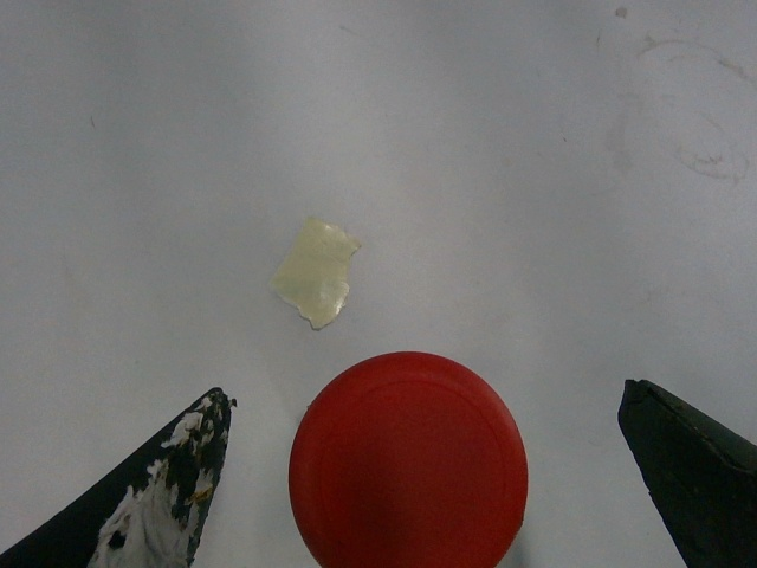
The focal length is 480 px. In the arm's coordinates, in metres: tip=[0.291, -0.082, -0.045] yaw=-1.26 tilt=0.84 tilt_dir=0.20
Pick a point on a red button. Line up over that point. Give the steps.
Red button: at (408, 463)
Going straight down, the gripper lands at: (430, 406)
Gap right in the picture ~ -0.008 m
Gap up in the picture ~ -0.010 m
Picture right, in the arm's axes = (cos(yaw), sin(yaw)) = (cos(-1.26), sin(-1.26)) = (0.306, -0.952)
Picture up, in the arm's axes = (-sin(yaw), cos(yaw)) = (0.952, 0.306)
Move = gap right * picture right + gap up * picture up = -0.008 * (0.306, -0.952) + (-0.010) * (0.952, 0.306) = (-0.012, 0.005) m
Target = tip + move = (0.291, -0.082) + (-0.012, 0.005) = (0.279, -0.077) m
Length of the move = sqrt((-0.012)**2 + 0.005**2) = 0.013 m
Lined up before the move (within 0.02 m)? 0.013 < 0.02, so yes
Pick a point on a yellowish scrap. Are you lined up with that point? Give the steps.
Yellowish scrap: at (316, 272)
Going straight down, the gripper lands at: (430, 406)
Gap right in the picture ~ -0.025 m
Gap up in the picture ~ 0.045 m
Picture right, in the arm's axes = (cos(yaw), sin(yaw)) = (cos(-1.26), sin(-1.26)) = (0.306, -0.952)
Picture up, in the arm's axes = (-sin(yaw), cos(yaw)) = (0.952, 0.306)
Move = gap right * picture right + gap up * picture up = -0.025 * (0.306, -0.952) + 0.045 * (0.952, 0.306) = (0.035, 0.038) m
Target = tip + move = (0.291, -0.082) + (0.035, 0.038) = (0.326, -0.044) m
Length of the move = sqrt(0.035**2 + 0.038**2) = 0.052 m
Lined up (within 0.02 m)? 0.052 >= 0.02, so no
